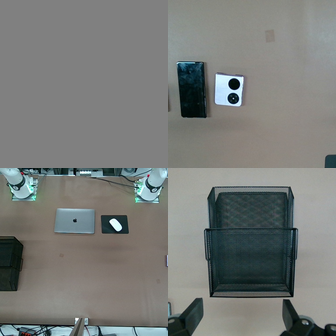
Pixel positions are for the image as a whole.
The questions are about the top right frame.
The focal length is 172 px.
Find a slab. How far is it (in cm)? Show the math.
Location: (192, 89)
Endpoints: (190, 62), (193, 117)
Apparent size = √((193 - 190)² + (117 - 62)²) = 55 px
Physical size ≈ 15.4 cm
Depth = focal length × physical size / apparent size = 172 × 15.4 / 55 = 48.2 cm
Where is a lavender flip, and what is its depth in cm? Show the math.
Location: (230, 89)
Endpoints: (227, 105), (230, 74)
Apparent size = √((230 - 227)² + (105 - 74)²) = 31 px
Physical size ≈ 8.5 cm
Depth = focal length × physical size / apparent size = 172 × 8.5 / 31 = 47.2 cm
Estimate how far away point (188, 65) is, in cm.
45.4
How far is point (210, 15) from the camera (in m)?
0.431
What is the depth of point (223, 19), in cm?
43.4
